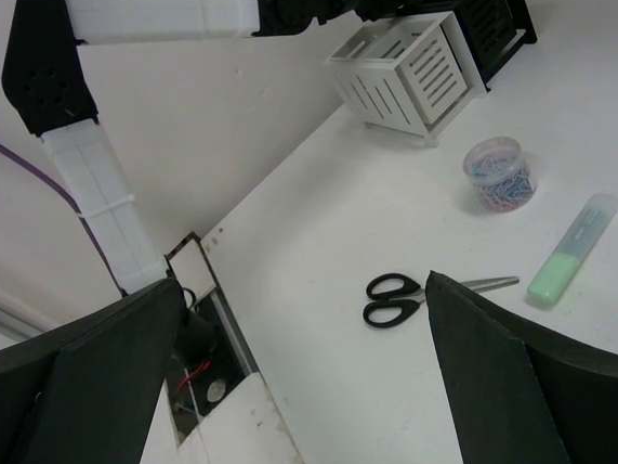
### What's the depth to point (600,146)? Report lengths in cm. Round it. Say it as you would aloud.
forty-two centimetres

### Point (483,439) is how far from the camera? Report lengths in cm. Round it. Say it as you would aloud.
ten centimetres

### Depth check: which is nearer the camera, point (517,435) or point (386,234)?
point (517,435)

